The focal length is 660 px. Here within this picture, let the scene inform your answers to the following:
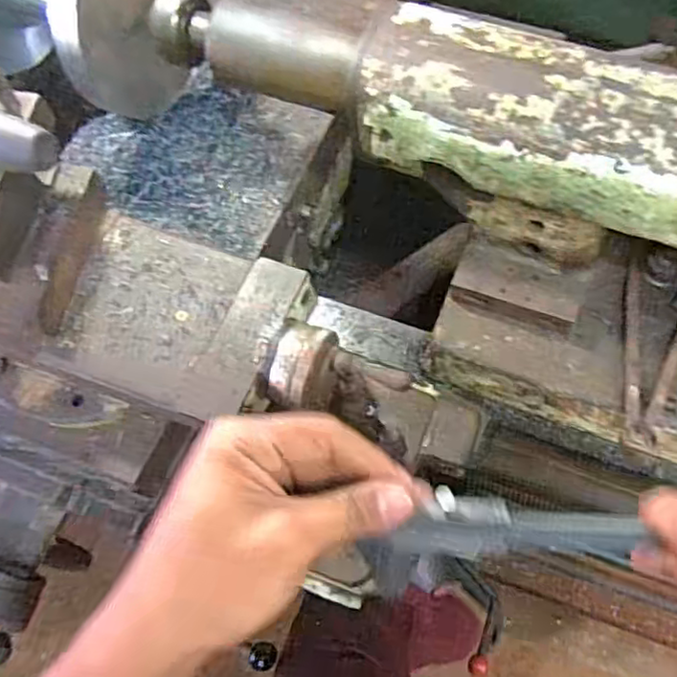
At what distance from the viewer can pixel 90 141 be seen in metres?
0.661

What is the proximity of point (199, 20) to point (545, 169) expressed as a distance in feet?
1.016

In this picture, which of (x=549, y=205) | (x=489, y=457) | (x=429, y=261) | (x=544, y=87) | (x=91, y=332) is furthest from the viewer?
(x=429, y=261)

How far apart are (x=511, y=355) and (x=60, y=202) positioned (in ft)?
1.268

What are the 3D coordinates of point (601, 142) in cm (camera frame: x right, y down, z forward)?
(17.9, -13.3, 42.7)

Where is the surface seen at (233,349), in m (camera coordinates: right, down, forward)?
(-0.076, 0.009, 0.516)

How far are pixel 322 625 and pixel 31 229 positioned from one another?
0.497 m

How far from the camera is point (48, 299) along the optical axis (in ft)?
1.725

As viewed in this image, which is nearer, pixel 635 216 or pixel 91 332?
pixel 635 216

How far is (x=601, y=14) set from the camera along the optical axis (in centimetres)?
180.8

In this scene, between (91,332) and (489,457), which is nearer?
(91,332)

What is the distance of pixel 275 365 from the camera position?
501 millimetres

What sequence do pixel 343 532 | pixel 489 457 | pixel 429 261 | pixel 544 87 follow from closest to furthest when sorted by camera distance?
pixel 343 532 < pixel 544 87 < pixel 489 457 < pixel 429 261

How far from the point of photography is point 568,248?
0.552 meters

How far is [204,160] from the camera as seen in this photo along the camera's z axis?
0.670m

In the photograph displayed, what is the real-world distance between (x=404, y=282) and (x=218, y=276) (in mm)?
316

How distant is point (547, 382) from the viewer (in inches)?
21.95

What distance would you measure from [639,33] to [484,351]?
1676 mm

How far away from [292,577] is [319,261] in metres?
0.529

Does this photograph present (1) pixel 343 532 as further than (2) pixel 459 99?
No

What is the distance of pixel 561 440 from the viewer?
614 mm

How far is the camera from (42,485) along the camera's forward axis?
1.985 feet

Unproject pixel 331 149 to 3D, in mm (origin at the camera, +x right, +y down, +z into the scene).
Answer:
(-3, -201, 711)
